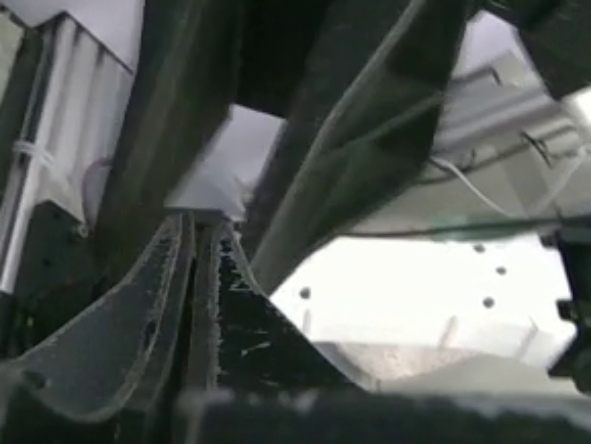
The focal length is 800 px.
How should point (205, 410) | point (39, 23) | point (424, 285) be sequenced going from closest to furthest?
point (205, 410), point (424, 285), point (39, 23)

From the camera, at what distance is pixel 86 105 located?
2.144 ft

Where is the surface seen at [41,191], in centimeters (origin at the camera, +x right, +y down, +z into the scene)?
(-18.4, -2.2, 57.1)

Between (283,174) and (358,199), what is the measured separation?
0.119 feet

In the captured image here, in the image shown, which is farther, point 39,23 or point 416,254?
point 39,23

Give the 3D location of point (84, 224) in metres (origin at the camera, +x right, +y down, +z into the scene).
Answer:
(-0.156, 0.001, 0.585)

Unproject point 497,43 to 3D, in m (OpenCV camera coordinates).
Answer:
(0.188, -0.166, 0.747)

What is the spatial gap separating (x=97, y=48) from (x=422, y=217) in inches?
13.44

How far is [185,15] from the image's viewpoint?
0.546 feet

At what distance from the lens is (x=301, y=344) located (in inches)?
3.57

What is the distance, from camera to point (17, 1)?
644 mm

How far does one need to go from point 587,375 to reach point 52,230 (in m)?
0.354

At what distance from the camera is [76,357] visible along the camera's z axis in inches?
3.29

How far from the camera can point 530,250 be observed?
46.5 cm

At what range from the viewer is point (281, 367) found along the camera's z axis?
83 mm

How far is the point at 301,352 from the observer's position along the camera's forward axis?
0.088 meters

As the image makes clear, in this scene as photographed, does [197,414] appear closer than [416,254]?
Yes

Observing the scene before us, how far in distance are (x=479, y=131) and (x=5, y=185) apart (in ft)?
1.411

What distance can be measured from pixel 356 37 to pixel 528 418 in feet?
0.432

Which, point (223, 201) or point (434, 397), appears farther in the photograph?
point (223, 201)

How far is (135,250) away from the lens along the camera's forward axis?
178mm

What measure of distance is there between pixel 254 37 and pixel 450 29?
58 mm

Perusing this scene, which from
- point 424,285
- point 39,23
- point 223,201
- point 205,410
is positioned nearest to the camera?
point 205,410
